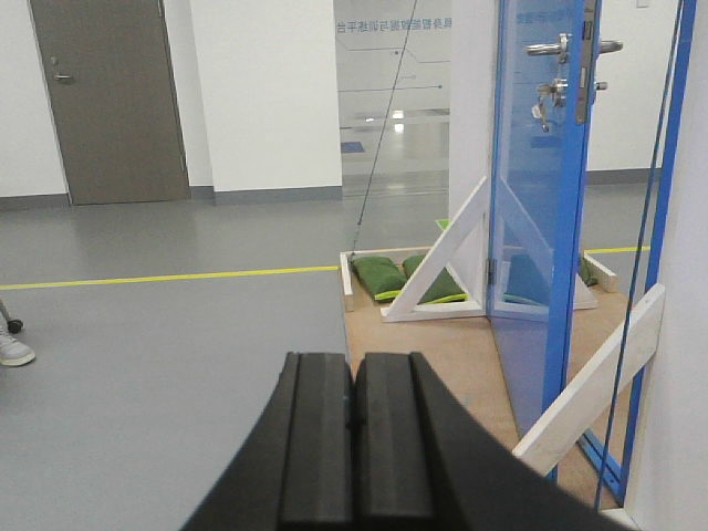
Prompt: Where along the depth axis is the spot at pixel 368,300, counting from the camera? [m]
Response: 2.42 m from the camera.

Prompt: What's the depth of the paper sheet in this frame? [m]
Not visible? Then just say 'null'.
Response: null

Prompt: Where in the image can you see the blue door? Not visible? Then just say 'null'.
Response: 537,221

